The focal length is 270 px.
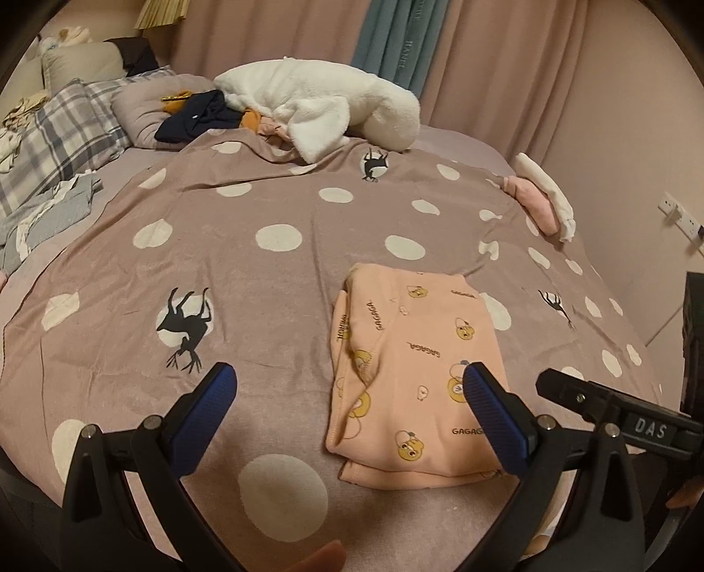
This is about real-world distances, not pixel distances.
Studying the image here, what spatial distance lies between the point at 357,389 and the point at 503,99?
1.569 meters

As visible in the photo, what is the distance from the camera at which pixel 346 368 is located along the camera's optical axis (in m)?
0.209

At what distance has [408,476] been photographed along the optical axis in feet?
0.523

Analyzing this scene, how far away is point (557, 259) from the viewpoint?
0.545 m

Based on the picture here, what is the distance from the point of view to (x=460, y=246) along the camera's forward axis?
17.38 inches

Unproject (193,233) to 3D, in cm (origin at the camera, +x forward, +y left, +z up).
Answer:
(30.8, 21.2, 7.2)

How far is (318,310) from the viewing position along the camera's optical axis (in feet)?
0.868

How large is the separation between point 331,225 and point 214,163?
0.270 m

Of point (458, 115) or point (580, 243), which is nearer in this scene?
point (580, 243)

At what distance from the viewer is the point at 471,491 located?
0.511ft

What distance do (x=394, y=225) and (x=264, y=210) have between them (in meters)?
0.213

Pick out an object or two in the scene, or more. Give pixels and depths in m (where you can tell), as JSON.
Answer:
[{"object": "dotted mauve bedspread", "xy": [264, 282], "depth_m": 0.276}, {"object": "wall socket", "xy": [682, 218]}]

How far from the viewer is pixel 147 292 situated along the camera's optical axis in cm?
22.3

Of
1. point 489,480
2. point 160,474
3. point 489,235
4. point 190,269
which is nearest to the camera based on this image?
point 160,474

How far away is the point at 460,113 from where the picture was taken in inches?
43.06

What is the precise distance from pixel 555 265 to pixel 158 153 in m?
1.032

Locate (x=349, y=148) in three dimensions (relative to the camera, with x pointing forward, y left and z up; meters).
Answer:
(0.553, 0.008, 0.316)

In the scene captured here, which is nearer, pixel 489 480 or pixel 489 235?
pixel 489 480
